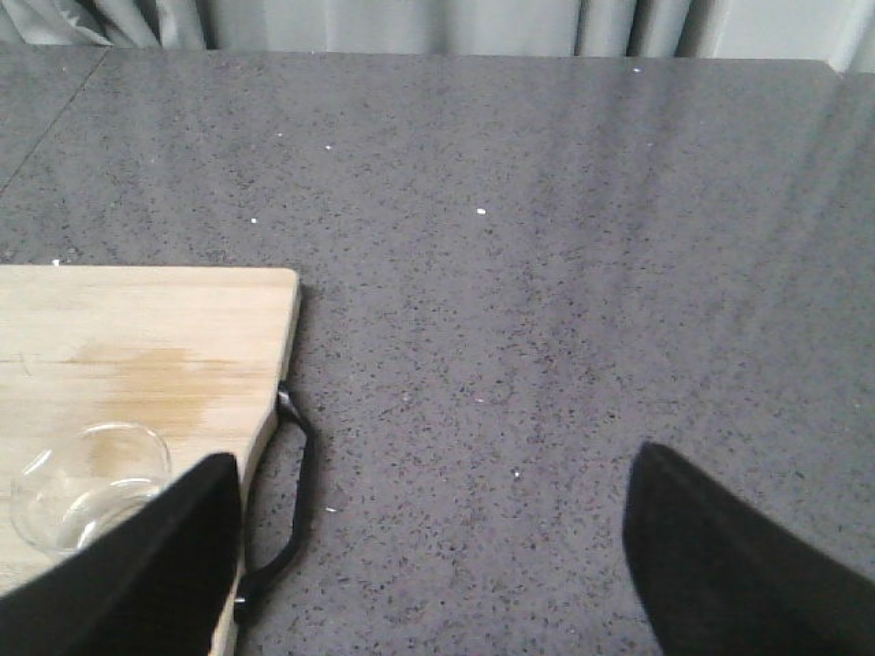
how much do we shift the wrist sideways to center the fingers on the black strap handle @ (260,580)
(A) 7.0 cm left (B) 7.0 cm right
A
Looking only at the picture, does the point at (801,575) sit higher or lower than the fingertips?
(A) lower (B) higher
A
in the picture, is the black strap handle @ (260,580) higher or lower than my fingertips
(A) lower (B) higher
A
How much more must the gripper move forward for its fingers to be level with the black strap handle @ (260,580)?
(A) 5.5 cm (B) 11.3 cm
B
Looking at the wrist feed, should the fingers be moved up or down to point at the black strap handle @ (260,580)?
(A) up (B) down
B
